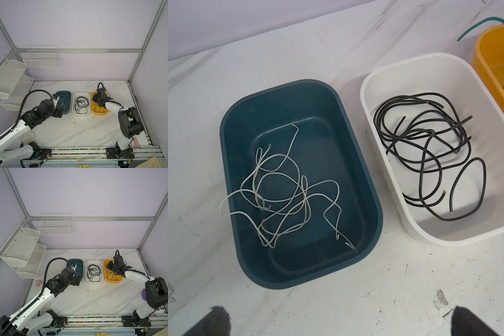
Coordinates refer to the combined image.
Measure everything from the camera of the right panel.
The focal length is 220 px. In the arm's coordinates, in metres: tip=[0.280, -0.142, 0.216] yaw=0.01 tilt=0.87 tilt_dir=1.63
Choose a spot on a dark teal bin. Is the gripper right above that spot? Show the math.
Dark teal bin: at (247, 244)
Spot straight below the gripper: (350, 305)
Offset right in the image ≈ -0.116 m
Offset up in the image ≈ 0.063 m
Image right, in the arm's axes = (cos(yaw), sin(yaw)) = (cos(0.01), sin(0.01)) = (1.000, 0.010)
Image up, in the arm's axes = (-sin(yaw), cos(yaw)) = (-0.010, 1.000)
Move = offset right * image right + offset up * image up = -0.116 * (1.000, 0.010) + 0.063 * (-0.010, 1.000) = (-0.117, 0.062) m
Target = tip + move = (0.280, -0.142) + (-0.117, 0.062) = (0.163, -0.080) m
Length of the move = sqrt((-0.117)^2 + 0.062^2) = 0.132 m
Lined up (within 0.02 m)? 0.132 >= 0.02, so no
